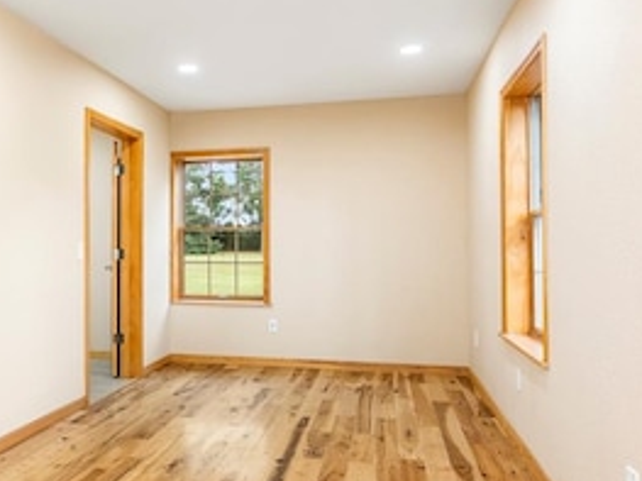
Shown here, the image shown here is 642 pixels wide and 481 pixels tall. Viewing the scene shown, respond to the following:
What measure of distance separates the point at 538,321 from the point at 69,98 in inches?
128

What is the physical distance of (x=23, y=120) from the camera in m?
3.44

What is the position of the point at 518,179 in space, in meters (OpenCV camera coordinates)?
(1.12, -0.37, 4.09)

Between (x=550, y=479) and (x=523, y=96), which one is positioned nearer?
(x=550, y=479)

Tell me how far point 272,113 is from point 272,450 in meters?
3.46

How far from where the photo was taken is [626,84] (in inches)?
82.7

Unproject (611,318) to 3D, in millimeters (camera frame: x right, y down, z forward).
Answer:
(885, 246, 2239)

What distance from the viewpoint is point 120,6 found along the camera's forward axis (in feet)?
10.9

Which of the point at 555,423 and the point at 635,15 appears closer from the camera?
the point at 635,15

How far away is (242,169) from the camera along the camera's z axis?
6108mm

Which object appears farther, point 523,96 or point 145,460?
point 523,96

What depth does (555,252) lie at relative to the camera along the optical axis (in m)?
2.88

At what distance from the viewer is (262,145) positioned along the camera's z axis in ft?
19.7

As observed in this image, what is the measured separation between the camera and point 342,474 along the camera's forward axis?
3.12 metres

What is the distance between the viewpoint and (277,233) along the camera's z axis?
6015mm

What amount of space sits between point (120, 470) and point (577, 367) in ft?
6.76

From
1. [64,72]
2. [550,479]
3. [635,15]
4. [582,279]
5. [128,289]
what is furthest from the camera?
[128,289]

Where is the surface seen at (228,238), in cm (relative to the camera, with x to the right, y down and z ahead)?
(-96, -3, 612)

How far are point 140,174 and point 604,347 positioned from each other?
3982mm

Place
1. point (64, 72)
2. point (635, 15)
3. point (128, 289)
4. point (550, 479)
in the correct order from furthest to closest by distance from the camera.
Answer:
point (128, 289) → point (64, 72) → point (550, 479) → point (635, 15)

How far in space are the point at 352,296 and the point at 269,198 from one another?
1.18 m

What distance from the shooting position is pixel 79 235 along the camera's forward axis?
163 inches

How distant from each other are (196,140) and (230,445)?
338 centimetres
